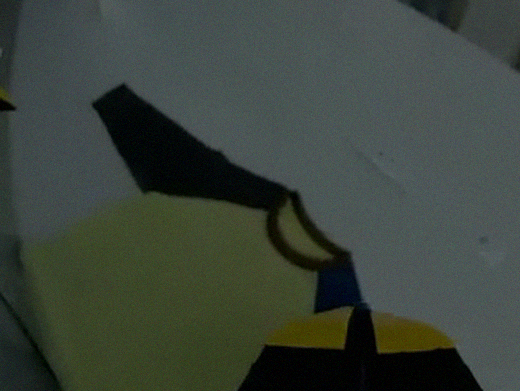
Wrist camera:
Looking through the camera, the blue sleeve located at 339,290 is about 0.428m away.
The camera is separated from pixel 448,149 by 0.574m.
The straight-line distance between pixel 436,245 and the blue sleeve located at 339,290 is 0.162m.
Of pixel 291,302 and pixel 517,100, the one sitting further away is pixel 517,100.
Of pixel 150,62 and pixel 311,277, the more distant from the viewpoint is pixel 150,62.
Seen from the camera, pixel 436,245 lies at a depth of 0.459m.
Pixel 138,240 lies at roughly 0.485m from the camera.
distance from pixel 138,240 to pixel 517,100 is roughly 0.861m
